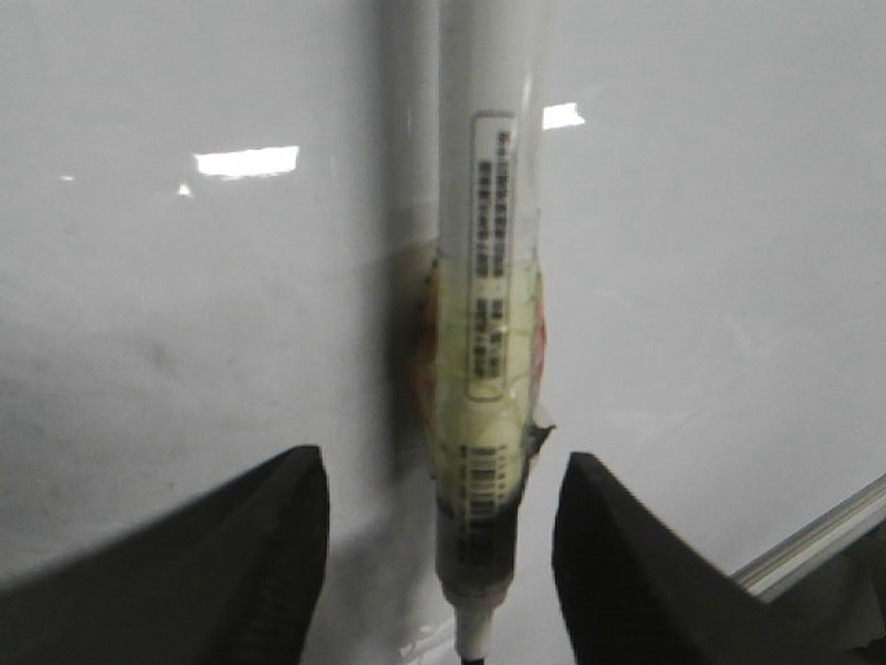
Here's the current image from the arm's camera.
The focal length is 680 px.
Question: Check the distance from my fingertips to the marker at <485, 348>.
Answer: It measures 3.5 cm.

